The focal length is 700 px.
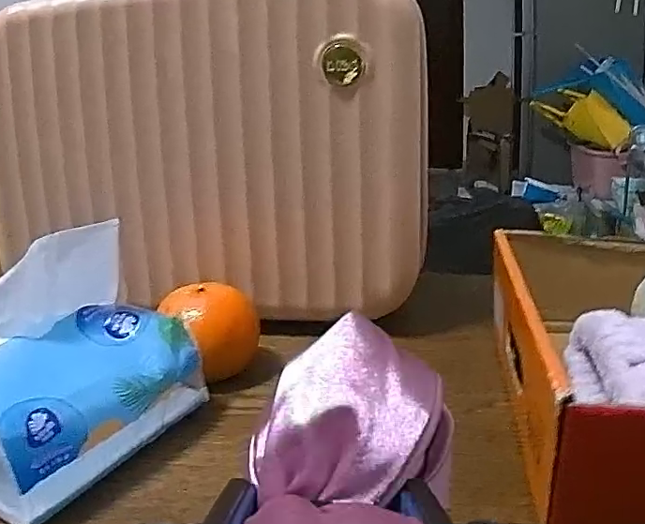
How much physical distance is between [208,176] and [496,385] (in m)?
0.217

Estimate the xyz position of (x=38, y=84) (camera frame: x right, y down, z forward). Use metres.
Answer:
(-0.187, -0.120, 0.429)

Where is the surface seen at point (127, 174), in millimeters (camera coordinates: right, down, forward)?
(-126, -58, 442)

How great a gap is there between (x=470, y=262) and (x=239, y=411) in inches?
36.14

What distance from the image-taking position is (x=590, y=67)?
8.284 ft

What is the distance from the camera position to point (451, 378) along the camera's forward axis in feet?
1.319

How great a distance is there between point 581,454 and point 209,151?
290mm

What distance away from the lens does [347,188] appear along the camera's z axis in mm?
429

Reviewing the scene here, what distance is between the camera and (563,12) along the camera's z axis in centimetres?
270.4

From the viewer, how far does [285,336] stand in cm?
46.4

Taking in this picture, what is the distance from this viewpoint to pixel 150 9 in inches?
16.03

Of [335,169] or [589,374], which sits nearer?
[589,374]

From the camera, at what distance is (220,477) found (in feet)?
1.036

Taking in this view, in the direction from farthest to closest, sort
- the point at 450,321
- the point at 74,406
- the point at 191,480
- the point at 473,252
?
the point at 473,252
the point at 450,321
the point at 191,480
the point at 74,406

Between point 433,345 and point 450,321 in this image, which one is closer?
point 433,345

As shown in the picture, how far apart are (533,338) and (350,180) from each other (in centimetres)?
17.9

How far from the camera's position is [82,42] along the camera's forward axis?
1.370 ft
